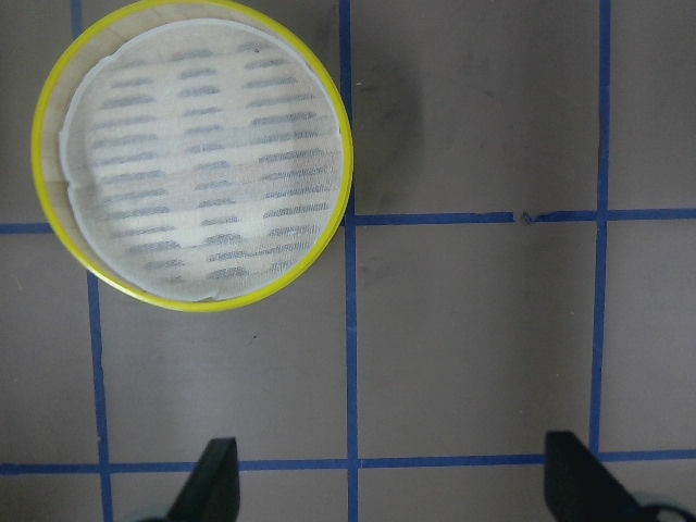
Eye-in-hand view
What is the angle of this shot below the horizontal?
84°.
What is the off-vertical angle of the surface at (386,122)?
90°.
